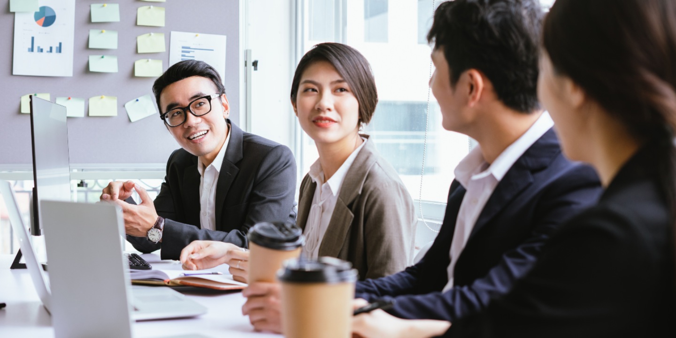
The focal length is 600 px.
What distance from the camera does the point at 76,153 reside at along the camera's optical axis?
2893 millimetres

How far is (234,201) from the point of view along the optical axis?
85.4 inches

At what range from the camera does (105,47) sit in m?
2.92

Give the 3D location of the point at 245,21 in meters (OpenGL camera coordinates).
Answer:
(-0.49, 0.78, -3.19)

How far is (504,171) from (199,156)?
1.51 metres

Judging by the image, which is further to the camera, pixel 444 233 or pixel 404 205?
pixel 404 205

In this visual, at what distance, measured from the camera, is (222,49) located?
121 inches

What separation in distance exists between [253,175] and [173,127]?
363 millimetres

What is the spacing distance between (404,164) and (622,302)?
2.07 metres

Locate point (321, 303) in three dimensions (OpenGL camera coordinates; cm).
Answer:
(-2, -14, -63)

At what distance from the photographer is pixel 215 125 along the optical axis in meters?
2.26

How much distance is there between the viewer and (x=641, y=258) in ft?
1.69

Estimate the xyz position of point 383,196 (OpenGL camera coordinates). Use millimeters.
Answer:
(111, -67, -1465)

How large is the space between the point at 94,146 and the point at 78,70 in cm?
37

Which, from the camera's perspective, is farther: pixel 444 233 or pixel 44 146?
pixel 44 146

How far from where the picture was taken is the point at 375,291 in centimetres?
119

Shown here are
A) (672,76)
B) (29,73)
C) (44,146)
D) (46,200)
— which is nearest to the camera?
(672,76)

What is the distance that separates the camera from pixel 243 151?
2.27 m

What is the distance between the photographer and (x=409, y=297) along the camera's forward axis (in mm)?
981

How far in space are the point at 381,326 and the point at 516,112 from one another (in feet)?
1.54

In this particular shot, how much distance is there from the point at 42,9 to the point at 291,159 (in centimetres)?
153

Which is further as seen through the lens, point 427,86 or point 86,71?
point 86,71

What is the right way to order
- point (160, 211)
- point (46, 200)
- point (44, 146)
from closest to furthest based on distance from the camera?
1. point (46, 200)
2. point (44, 146)
3. point (160, 211)
